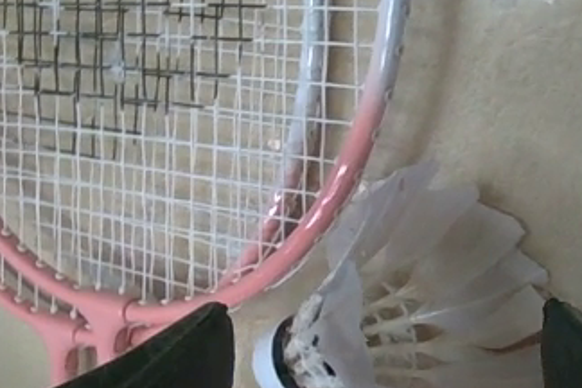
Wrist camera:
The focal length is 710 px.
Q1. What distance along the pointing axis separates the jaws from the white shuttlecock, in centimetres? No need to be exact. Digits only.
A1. 2

